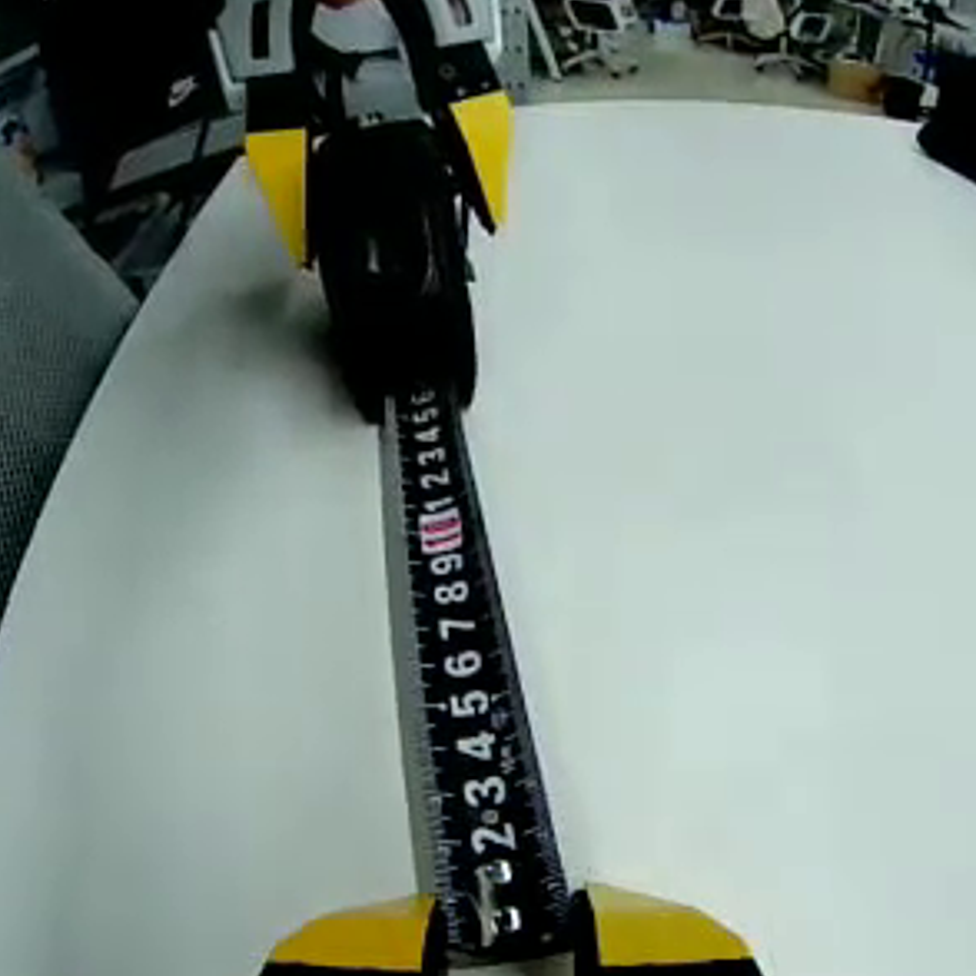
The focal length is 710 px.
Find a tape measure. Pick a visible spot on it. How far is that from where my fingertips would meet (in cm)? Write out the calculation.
Where the fingertips would meet: pixel (509, 889), depth ≈ 12.5 cm
Tape measure: pixel (479, 795), depth ≈ 13.2 cm
Ahead = object depth − fingertip depth = 13.2 − 12.5 = 0.7 cm
Right of the fingertips ≈ -0.6 cm
Down from the fingertips ≈ -1.8 cm
Total distance = √(ahead² + right² + down²) = √(0.7² + (-0.6)² + (-1.8)²) = 2.0 cm
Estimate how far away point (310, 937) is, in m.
0.087
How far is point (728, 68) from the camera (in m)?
3.451
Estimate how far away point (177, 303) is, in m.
0.310
